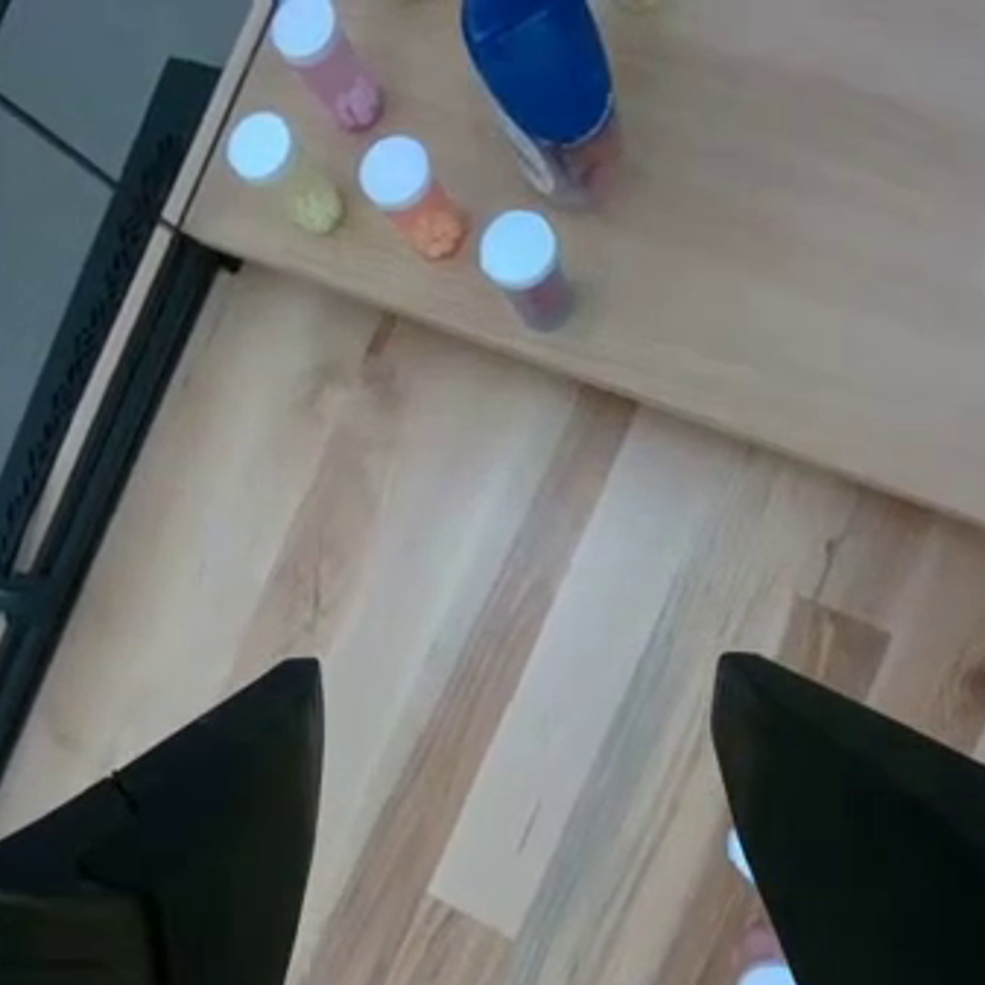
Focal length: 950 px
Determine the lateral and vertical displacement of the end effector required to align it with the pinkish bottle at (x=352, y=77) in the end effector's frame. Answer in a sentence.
Shift 4.4 cm left and 10.1 cm up.

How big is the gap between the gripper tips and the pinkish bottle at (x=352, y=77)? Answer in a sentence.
I'd put it at 35.3 cm.

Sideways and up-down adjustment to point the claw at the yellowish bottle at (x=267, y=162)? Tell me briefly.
7.3 cm left and 6.6 cm up.

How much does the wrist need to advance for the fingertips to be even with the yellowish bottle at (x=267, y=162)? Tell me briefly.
Looks like 29.0 cm.

